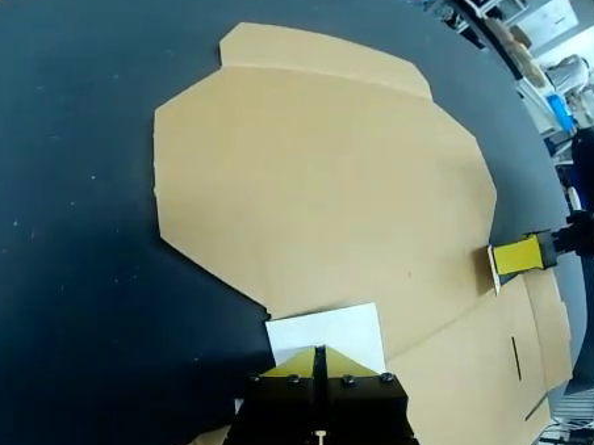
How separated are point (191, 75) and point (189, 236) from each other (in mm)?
94

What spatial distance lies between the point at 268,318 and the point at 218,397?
0.040m

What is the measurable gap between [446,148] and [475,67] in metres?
0.311

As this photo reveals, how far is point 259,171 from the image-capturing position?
12.9 cm

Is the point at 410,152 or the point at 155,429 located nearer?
the point at 155,429

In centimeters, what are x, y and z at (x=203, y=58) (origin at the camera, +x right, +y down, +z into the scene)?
(-5.8, -10.1, 14.0)

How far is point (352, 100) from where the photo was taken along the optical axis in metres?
0.172

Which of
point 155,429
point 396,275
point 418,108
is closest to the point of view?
point 155,429

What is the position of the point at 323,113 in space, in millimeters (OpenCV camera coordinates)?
(15, -66, 157)

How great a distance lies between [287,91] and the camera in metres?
0.153

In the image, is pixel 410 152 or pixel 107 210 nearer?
pixel 107 210

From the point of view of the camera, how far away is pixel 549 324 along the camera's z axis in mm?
183

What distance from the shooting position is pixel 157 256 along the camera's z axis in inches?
3.95

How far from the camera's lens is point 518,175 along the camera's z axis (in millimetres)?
270

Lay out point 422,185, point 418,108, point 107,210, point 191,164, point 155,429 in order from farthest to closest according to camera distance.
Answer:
point 418,108, point 422,185, point 191,164, point 107,210, point 155,429

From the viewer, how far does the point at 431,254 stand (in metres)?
0.156

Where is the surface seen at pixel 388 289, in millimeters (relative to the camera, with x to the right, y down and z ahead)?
(47, 34, 136)

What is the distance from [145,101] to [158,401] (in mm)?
138

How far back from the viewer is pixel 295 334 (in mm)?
110

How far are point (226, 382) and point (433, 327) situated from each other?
0.386ft

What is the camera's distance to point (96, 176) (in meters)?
0.099

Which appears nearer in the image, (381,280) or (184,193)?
(184,193)

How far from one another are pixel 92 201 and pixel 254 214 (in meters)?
0.074
